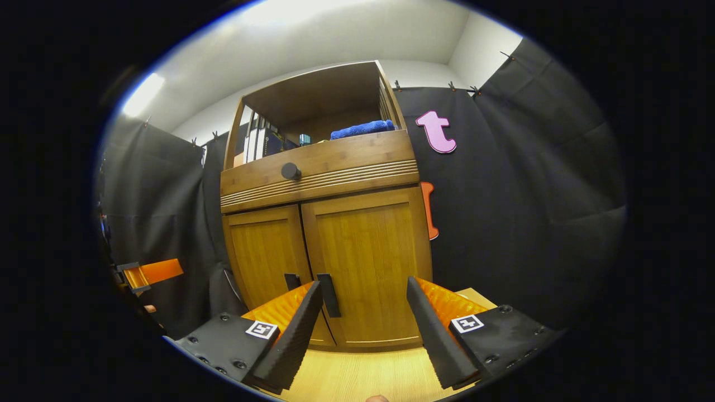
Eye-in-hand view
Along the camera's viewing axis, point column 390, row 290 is 37.8 centimeters out.
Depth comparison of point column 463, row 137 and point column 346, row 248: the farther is point column 463, row 137.
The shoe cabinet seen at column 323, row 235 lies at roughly 40.2 centimeters from the camera.
